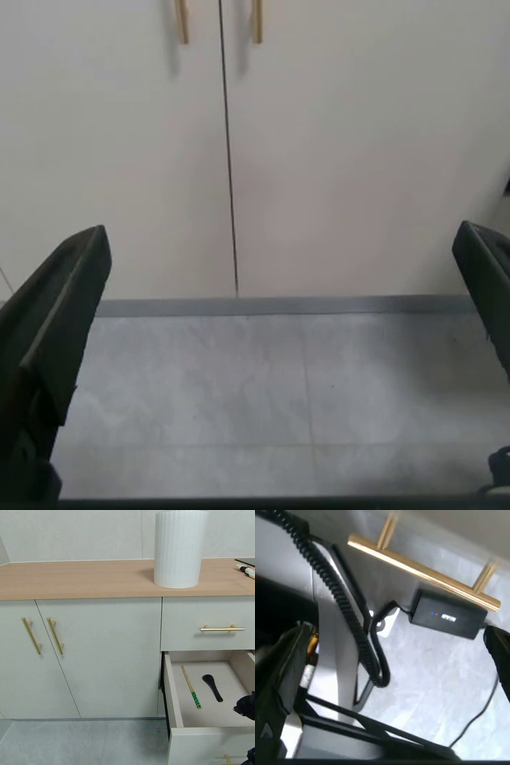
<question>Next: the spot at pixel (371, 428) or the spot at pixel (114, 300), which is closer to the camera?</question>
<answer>spot at pixel (371, 428)</answer>
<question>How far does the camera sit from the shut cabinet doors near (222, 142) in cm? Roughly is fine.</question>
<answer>65</answer>
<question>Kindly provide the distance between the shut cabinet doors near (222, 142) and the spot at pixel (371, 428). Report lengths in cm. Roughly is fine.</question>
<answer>56</answer>
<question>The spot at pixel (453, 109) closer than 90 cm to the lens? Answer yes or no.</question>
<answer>Yes</answer>
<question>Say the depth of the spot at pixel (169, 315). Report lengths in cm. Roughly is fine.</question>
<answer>99</answer>
